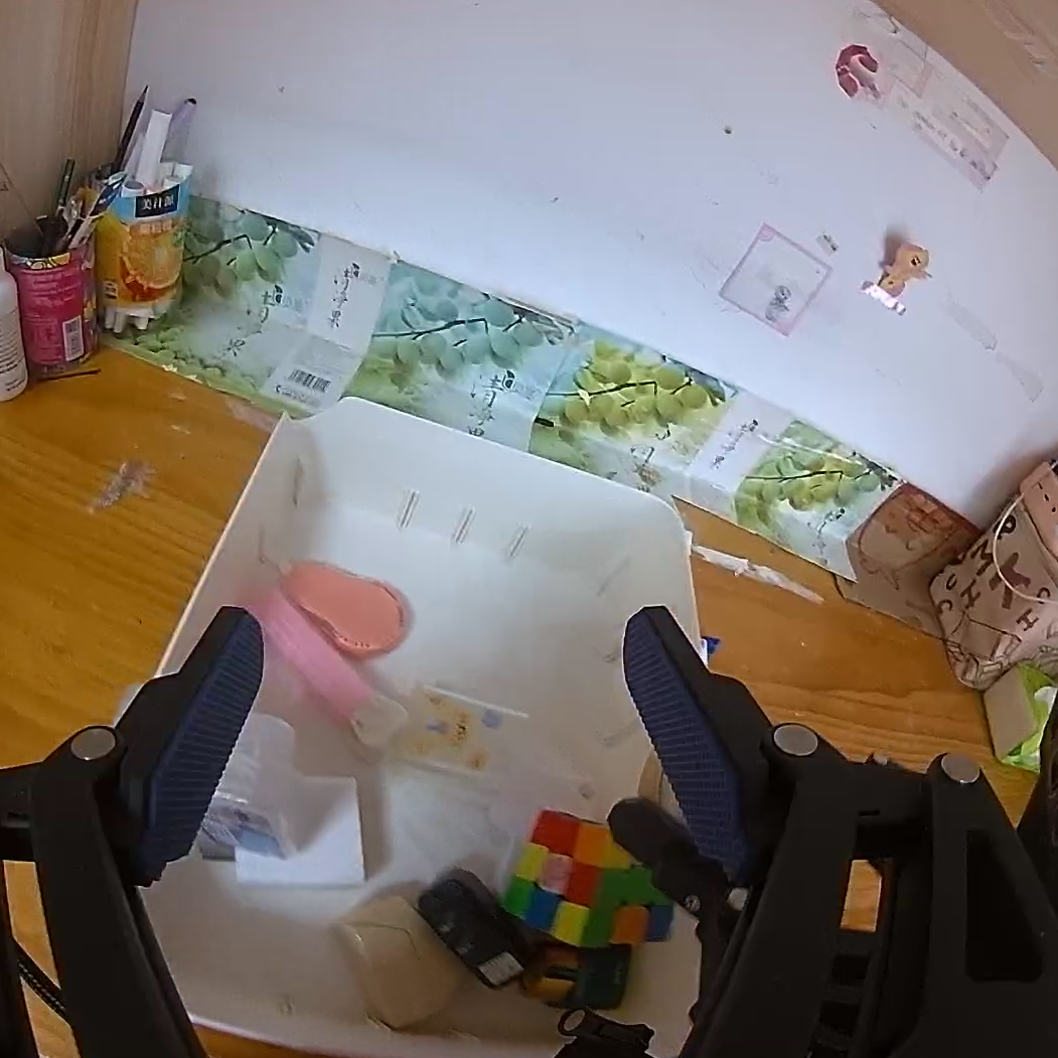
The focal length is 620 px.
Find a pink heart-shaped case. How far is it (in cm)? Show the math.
Pixel: (350, 604)
Endpoints: (280, 591), (407, 634)
Size in the image = √((407 − 280)² + (634 − 591)²) = 134 px
True size ≈ 7.3 cm
Depth = focal length × true size / size in the image = 620 × 7.3 / 134 = 33.8 cm
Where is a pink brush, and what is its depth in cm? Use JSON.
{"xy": [310, 659], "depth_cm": 29.3}
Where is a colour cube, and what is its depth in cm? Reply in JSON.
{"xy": [582, 881], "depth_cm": 20.2}
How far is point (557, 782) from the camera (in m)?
0.284
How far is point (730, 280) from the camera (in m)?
0.421
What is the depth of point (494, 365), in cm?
51.1
